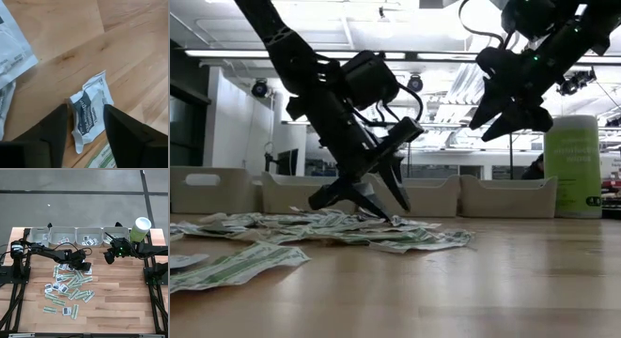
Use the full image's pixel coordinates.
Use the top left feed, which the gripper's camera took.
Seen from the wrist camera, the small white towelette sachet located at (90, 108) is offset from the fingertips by 0.005 m right.
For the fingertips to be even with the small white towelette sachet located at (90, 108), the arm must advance 0.011 m.
